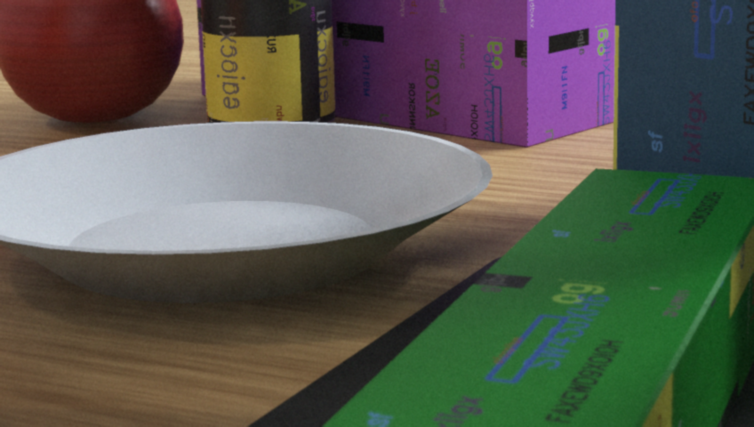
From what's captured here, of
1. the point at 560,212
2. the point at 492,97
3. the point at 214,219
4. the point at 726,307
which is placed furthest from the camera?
the point at 492,97

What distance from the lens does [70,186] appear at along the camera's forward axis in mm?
487

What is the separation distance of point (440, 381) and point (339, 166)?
0.854 ft

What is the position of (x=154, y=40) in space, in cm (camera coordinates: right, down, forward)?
(-9.2, -7.2, 62.7)

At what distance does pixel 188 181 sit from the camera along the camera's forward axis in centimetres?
50.6

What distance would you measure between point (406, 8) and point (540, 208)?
14.6cm

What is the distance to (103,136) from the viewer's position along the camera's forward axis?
1.680 feet

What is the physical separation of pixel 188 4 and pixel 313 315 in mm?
691

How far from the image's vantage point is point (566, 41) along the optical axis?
1.940 ft

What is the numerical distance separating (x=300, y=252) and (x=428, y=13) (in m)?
0.24

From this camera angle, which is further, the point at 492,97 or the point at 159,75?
the point at 159,75

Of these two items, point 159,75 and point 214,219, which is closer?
point 214,219

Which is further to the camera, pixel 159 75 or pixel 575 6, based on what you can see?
pixel 159 75

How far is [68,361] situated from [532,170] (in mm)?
229

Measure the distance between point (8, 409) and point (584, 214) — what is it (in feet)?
0.45

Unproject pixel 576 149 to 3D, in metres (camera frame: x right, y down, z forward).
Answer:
(0.076, -0.025, 0.580)

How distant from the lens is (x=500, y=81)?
0.58 meters

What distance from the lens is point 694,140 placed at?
1.311 ft

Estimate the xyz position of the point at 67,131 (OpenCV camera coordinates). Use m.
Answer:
(-0.131, -0.035, 0.639)

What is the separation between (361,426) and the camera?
0.756ft

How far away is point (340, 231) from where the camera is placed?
460 mm

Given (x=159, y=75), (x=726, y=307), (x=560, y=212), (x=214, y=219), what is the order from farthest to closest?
(x=159, y=75) > (x=214, y=219) > (x=560, y=212) > (x=726, y=307)

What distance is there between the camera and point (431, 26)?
1.980ft
